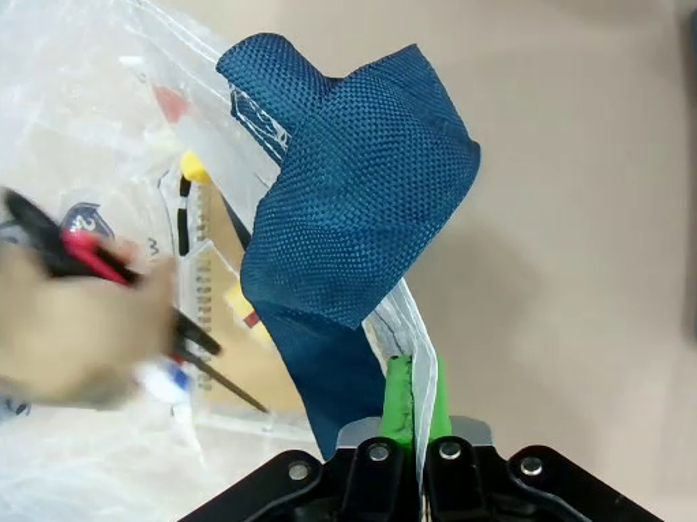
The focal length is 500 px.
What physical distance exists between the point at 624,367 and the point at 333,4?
364 mm

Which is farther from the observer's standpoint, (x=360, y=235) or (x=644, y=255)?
(x=644, y=255)

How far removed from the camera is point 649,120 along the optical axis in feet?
1.012

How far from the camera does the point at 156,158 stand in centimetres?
38.4

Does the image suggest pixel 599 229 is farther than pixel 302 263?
Yes

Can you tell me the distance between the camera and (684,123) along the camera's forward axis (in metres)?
0.301

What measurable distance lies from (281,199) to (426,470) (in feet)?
0.243

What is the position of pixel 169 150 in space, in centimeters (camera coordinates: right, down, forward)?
(-14.7, -9.0, 38.3)

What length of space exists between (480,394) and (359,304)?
24.5 centimetres

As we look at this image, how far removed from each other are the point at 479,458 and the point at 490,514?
1.8cm

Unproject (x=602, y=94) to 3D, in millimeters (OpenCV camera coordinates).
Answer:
(185, -123, 317)

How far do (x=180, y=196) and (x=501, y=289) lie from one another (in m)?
0.257

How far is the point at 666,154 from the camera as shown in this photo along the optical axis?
0.306m

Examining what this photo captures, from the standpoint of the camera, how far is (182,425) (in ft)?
1.275

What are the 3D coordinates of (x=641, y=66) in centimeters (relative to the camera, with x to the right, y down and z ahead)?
(21.9, -14.8, 30.7)

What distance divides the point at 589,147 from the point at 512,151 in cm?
5.8

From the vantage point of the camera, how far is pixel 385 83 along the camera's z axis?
115mm

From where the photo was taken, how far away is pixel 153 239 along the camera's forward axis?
38.5cm

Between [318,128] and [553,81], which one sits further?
[553,81]

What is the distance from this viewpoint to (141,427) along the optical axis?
0.395 m

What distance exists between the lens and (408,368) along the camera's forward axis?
0.441 feet
